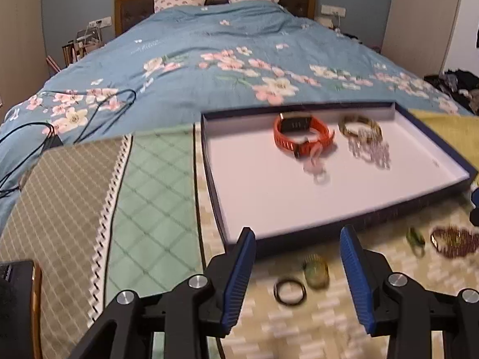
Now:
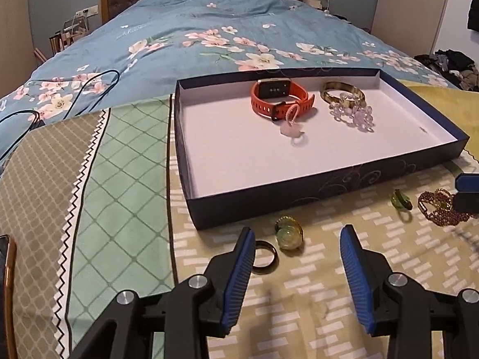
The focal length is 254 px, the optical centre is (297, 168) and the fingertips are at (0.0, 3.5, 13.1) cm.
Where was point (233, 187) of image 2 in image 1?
[264, 228]
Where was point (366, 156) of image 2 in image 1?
[384, 195]
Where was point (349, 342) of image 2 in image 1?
out of view
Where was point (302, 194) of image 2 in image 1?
[326, 233]
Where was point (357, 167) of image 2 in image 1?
[377, 210]
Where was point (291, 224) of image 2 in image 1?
[317, 261]
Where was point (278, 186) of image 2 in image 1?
[305, 227]
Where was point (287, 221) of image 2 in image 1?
[314, 258]
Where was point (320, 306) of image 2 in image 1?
[343, 335]
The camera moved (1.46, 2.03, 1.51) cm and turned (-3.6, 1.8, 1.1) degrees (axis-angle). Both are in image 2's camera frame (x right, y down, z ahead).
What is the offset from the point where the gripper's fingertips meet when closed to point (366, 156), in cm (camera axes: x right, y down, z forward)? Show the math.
Same point in image 1: (384, 195)
Lens distortion: too large to triangulate
Depth by eye ≈ 24.4 cm
Right of the camera ≈ 6.9 cm
Down from the camera ≈ -1.2 cm
From the fingertips = (right, down, depth) − fingertips = (6.9, -1.2, 24.4) − (0.0, 3.5, 13.1) = (6.9, -4.7, 11.3) cm
Between the fingers? no
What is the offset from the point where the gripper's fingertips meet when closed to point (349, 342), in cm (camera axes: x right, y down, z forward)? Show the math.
Same point in image 1: out of view, so can't triangulate
Depth by eye ≈ 11.7 cm
Right of the camera ≈ 3.0 cm
Down from the camera ≈ 9.9 cm
From the fingertips = (right, down, depth) − fingertips = (3.0, 9.9, 11.7) − (0.0, 3.5, 13.1) = (3.0, 6.4, -1.4) cm
Between the fingers? no
